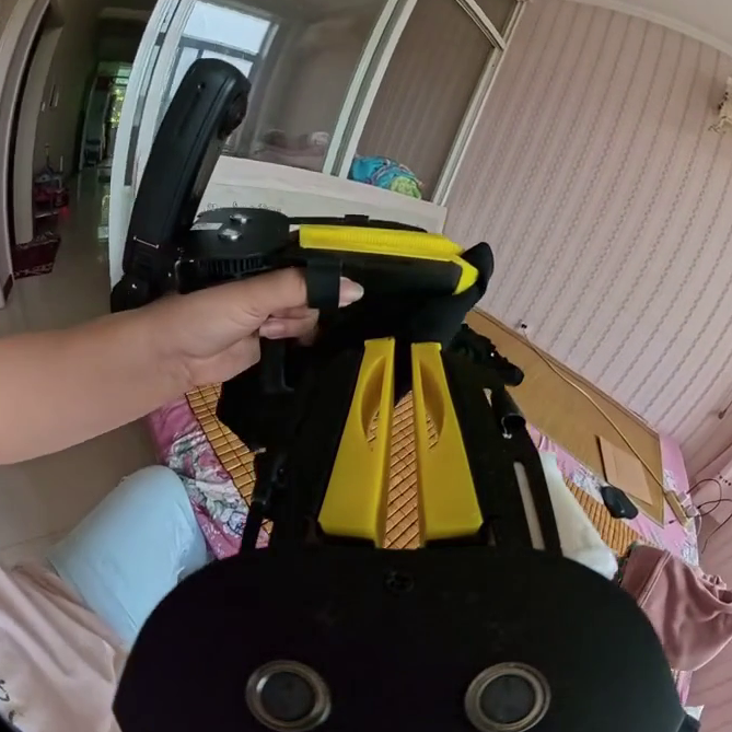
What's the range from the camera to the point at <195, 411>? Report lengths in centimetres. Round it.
about 73 centimetres
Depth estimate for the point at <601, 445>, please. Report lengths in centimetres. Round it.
about 105 centimetres
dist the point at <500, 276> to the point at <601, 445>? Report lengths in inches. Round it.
about 48 inches
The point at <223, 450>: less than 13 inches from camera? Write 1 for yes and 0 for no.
0
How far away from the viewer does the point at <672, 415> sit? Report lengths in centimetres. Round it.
about 119 centimetres
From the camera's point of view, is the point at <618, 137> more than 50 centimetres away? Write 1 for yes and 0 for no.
1
